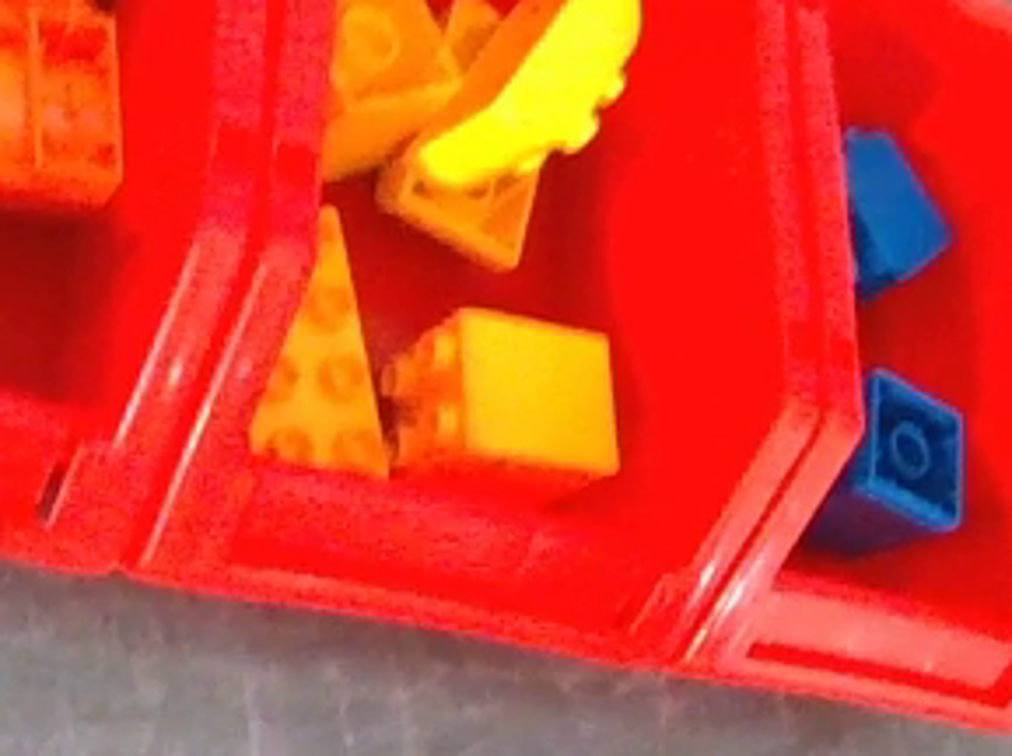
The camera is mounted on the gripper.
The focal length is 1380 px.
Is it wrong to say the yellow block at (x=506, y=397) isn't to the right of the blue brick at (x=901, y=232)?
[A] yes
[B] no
B
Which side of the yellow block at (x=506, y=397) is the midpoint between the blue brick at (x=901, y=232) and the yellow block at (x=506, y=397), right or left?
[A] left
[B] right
B
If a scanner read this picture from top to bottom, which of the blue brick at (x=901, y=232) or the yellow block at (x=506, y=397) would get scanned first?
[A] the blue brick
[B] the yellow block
A
